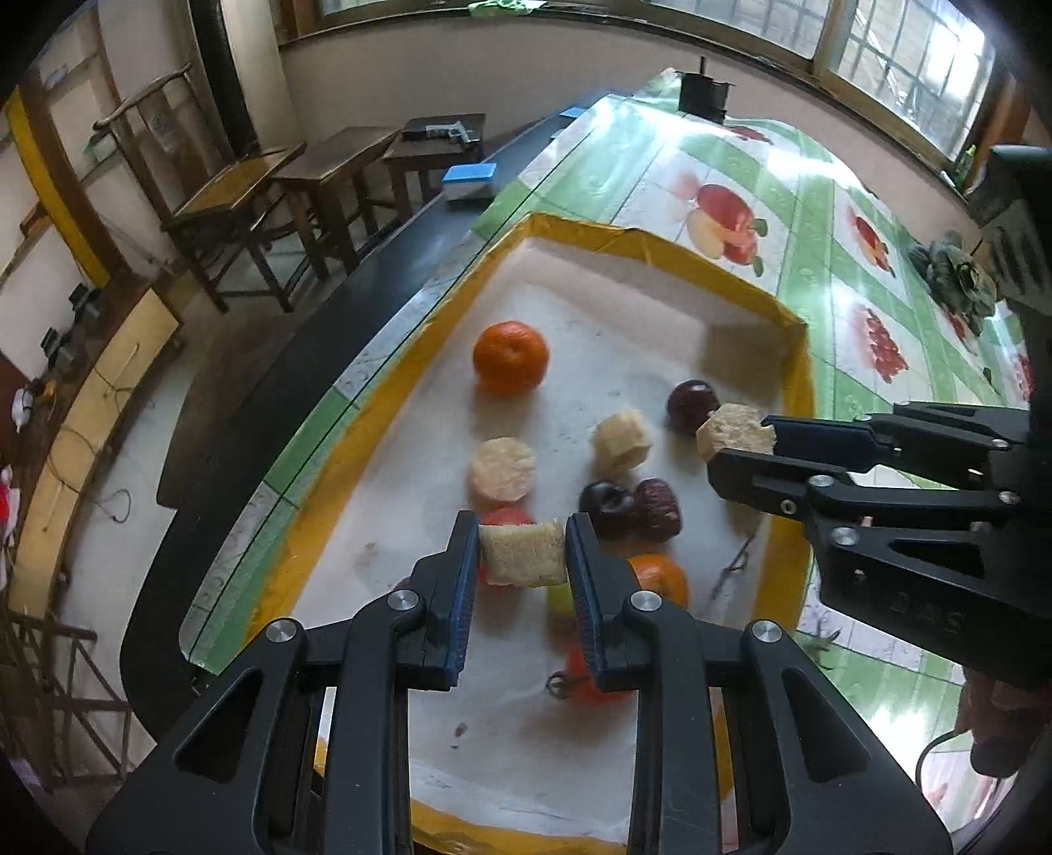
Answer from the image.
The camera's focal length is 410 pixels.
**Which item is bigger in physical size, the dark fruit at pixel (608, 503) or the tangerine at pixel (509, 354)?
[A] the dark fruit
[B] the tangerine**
B

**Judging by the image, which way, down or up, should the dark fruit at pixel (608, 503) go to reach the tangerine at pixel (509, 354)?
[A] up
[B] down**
A

